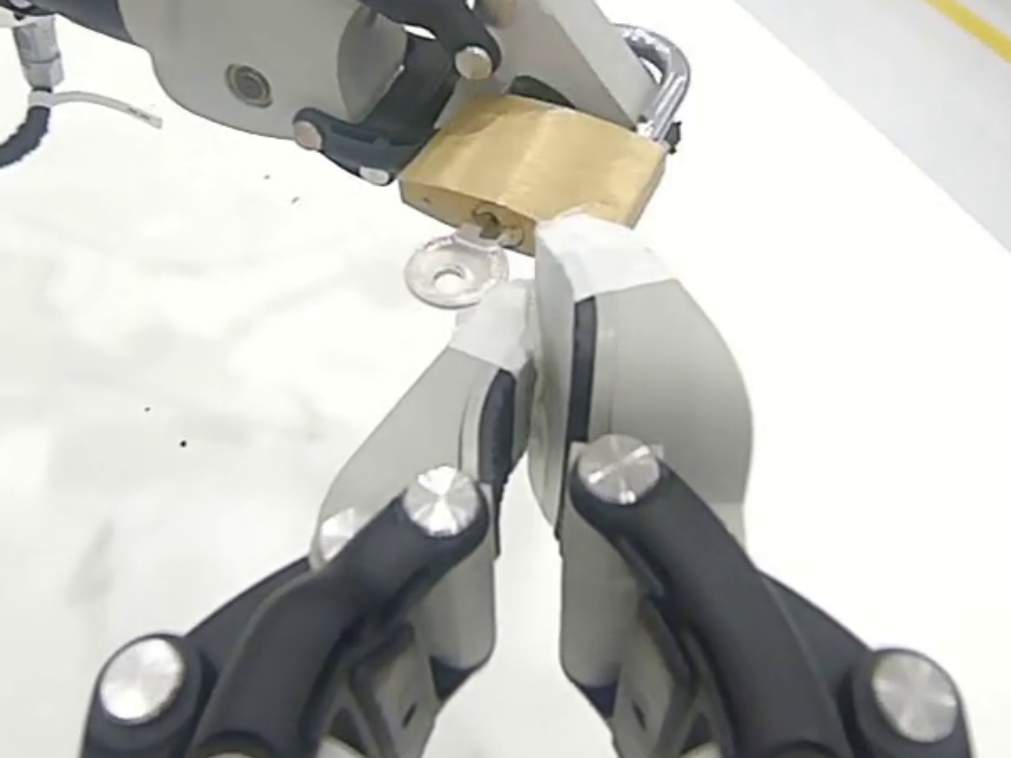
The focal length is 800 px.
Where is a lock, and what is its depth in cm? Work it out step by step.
Location: (537, 163)
Endpoints: (429, 141), (642, 212)
Size in pixels = √((642 − 429)² + (212 − 141)²) = 225 px
Physical size ≈ 4.8 cm
Depth = focal length × physical size ÷ size in pixels = 800 × 4.8 ÷ 225 = 17.1 cm
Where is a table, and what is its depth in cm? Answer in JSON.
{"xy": [917, 602], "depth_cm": 30.0}
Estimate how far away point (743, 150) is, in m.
0.467
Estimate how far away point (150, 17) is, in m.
0.178
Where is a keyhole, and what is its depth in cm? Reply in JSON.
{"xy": [497, 220], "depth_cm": 16.3}
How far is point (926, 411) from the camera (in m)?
0.359
